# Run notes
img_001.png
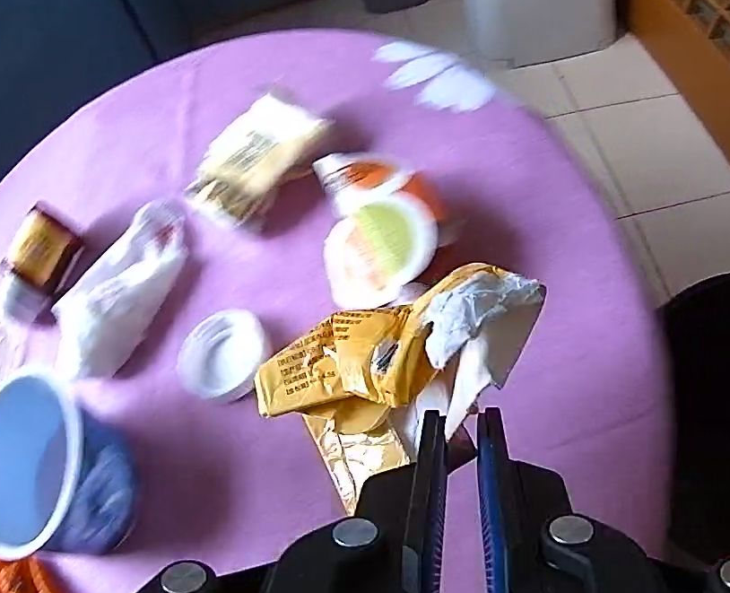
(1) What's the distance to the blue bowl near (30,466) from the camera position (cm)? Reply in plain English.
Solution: Roughly 24.1 cm.
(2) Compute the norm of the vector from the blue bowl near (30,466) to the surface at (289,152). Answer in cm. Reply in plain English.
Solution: Close to 21.4 cm.
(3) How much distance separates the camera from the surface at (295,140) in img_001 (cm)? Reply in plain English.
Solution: It's about 27.8 cm away.
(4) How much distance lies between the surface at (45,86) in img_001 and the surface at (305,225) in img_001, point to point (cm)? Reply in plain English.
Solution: About 93.5 cm, straight-line.
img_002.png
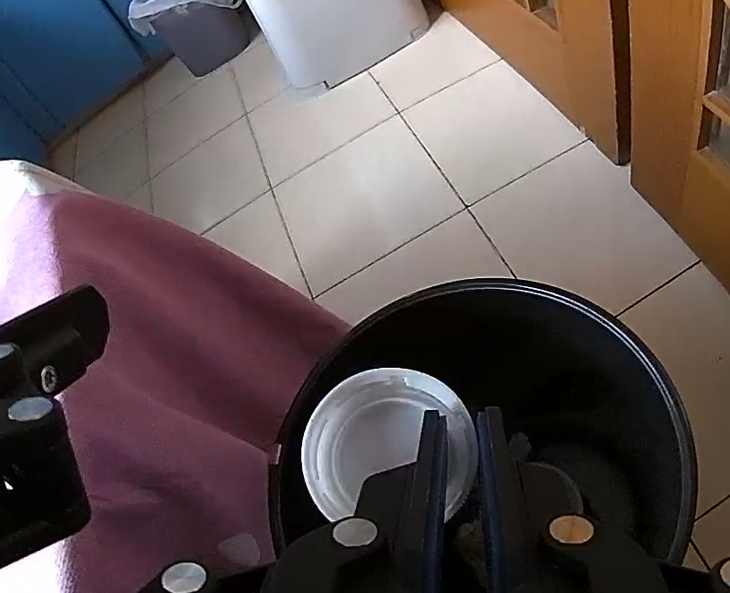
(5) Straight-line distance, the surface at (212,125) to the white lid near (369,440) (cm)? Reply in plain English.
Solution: I'd say 132.2 cm.
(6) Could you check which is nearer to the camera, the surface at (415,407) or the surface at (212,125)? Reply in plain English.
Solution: Pretty sure it's the surface at (415,407).
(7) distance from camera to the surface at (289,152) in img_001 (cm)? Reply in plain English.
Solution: About 27.5 cm from the camera.
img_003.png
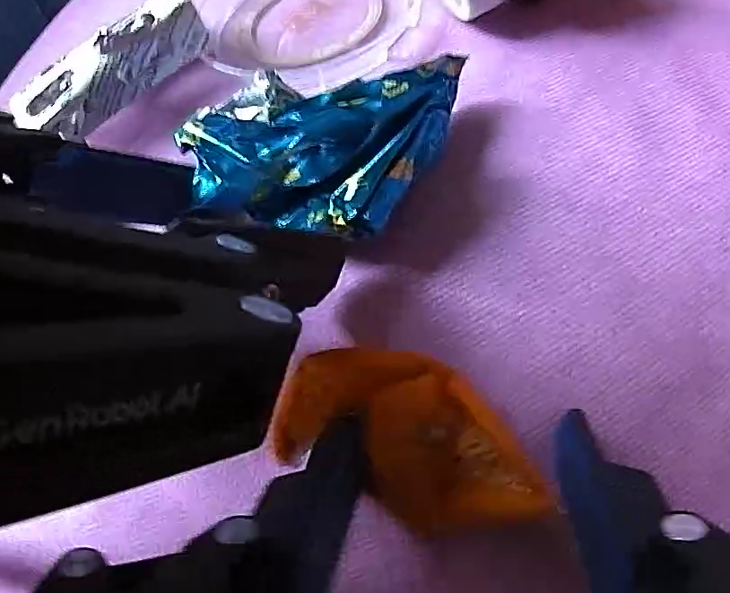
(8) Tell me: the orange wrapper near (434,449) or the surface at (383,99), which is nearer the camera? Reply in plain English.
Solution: The orange wrapper near (434,449), it seems.
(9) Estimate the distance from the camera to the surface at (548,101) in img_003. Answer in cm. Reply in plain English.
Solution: Around 15.6 cm.
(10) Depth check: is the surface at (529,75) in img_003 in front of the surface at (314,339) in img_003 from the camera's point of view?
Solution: No.
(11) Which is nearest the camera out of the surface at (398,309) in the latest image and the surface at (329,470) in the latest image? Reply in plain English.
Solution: The surface at (329,470) in the latest image.
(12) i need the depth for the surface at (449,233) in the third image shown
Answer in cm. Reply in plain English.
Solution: The surface at (449,233) in the third image shown sits about 14.4 cm away.
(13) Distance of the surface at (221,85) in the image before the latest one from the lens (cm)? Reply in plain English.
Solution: Depth: 139.0 cm.
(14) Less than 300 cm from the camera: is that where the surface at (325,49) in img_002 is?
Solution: Yes.
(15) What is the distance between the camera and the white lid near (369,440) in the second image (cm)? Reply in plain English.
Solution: Depth: 13.3 cm.
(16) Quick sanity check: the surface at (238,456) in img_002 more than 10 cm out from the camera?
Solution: Yes.
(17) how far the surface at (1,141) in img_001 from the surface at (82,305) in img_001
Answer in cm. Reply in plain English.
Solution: I'd say 74.1 cm.
